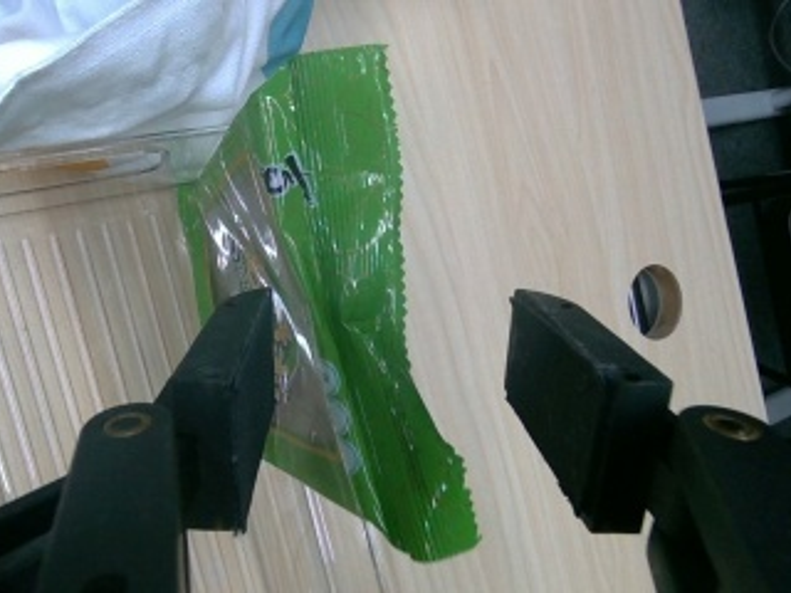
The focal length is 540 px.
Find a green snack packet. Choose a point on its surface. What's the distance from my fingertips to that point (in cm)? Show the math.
Where the fingertips would meet: at (387, 327), depth ≈ 11.2 cm
Green snack packet: at (290, 206), depth ≈ 12.2 cm
Ahead = object depth − fingertip depth = 12.2 − 11.2 = 1.0 cm
Right of the fingertips ≈ -2.1 cm
Down from the fingertips ≈ -2.7 cm
Straight-line distance = √(ahead² + right² + down²) = √(1.0² + (-2.1)² + (-2.7)²) = 3.6 cm
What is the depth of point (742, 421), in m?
0.066
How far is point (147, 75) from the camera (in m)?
0.154
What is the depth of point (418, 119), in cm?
29.1
